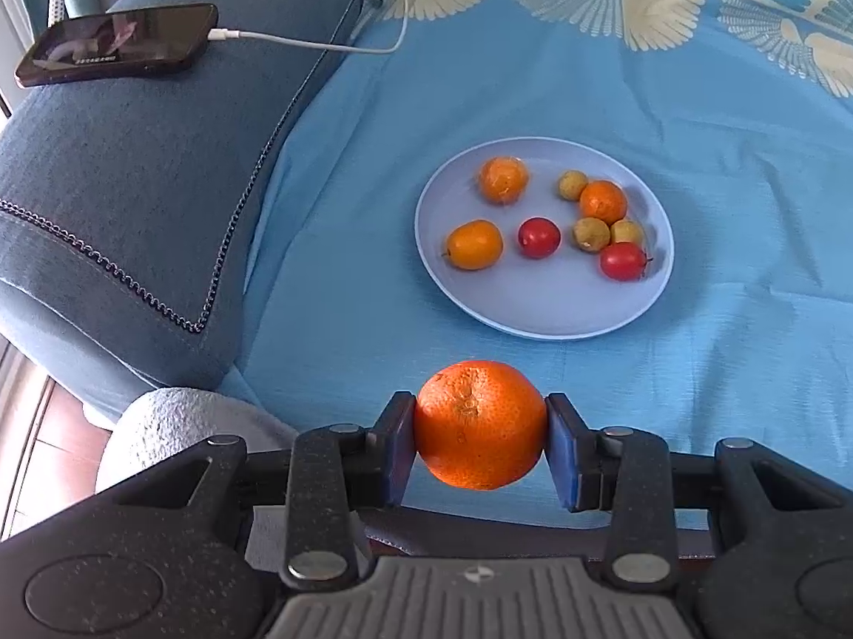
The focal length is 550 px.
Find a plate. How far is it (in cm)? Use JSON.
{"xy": [558, 296], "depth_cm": 40.1}
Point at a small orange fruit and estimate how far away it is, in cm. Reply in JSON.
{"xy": [480, 427], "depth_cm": 12.7}
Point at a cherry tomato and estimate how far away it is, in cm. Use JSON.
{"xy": [624, 263], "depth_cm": 39.8}
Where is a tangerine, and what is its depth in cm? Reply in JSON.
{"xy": [603, 200], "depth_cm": 42.5}
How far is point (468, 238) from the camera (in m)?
0.39
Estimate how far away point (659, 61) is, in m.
0.59
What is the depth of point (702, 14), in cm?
63.2
